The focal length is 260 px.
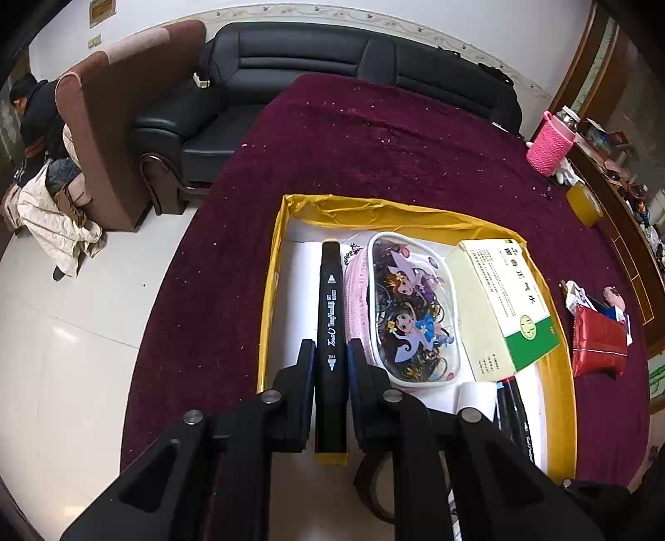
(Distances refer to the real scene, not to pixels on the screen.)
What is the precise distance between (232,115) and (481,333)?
4.206ft

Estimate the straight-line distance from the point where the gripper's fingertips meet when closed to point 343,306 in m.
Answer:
0.023

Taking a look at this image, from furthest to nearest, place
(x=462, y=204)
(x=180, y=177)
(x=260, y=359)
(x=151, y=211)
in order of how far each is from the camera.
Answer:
1. (x=151, y=211)
2. (x=180, y=177)
3. (x=462, y=204)
4. (x=260, y=359)

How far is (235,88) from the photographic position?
95.5 centimetres

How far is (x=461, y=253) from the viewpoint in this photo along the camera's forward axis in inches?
6.44

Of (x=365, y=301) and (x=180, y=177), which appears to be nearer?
(x=365, y=301)

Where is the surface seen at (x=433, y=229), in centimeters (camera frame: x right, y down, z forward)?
(8.0, -3.9, 18.6)

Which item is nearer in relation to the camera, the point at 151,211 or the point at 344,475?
the point at 344,475

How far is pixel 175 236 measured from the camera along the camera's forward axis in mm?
1052

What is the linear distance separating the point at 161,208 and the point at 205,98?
602 mm

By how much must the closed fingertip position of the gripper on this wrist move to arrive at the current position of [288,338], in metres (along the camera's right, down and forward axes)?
(-0.026, 0.001, 0.022)

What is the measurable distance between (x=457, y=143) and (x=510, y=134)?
34.0 cm

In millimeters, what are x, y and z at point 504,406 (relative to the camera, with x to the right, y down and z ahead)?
(124, 91, 136)

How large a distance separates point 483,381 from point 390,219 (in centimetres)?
13.2

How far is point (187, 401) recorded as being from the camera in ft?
0.392

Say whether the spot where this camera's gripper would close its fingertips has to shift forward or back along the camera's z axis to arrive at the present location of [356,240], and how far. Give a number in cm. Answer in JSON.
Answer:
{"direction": "forward", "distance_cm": 5.3}

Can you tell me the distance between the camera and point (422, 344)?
13.2cm

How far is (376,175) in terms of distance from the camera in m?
0.254

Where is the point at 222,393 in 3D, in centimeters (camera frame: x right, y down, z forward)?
(-6.3, 6.5, 12.6)

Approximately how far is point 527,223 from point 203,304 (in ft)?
1.297

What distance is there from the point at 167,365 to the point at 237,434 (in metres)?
0.100

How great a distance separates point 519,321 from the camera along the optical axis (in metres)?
0.137

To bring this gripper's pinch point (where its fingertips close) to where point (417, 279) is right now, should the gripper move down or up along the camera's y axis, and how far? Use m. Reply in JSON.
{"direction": "up", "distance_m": 0.035}

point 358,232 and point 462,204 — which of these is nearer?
point 358,232

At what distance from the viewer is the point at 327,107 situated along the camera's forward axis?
0.330 meters

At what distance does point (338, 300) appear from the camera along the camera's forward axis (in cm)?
14.1

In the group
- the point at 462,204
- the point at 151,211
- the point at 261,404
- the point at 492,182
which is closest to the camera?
the point at 261,404
